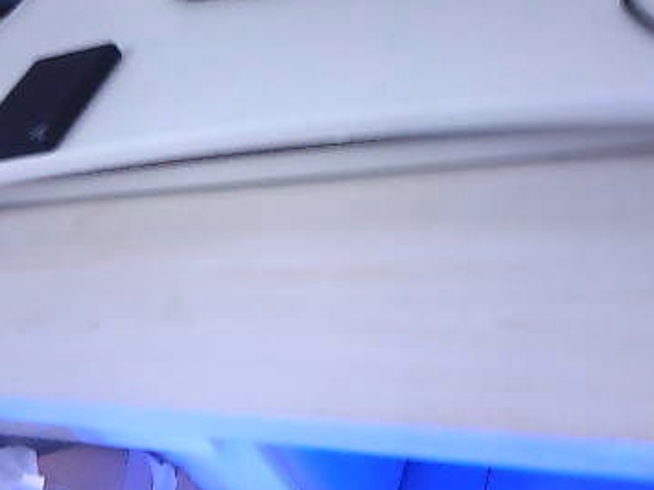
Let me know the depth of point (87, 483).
The distance between the lens and point (87, 483) is 84.8 cm.
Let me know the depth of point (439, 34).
The distance between the lens and point (439, 34) is 46.8 cm.
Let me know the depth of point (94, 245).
The distance between the lens and point (94, 245) is 55.6 cm.
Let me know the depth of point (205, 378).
The distance between the lens and point (205, 378) is 43.0 cm.
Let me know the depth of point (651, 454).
The distance between the lens and point (651, 454) is 31.7 cm.
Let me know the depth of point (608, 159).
The distance between the lens and point (608, 159) is 42.7 cm.
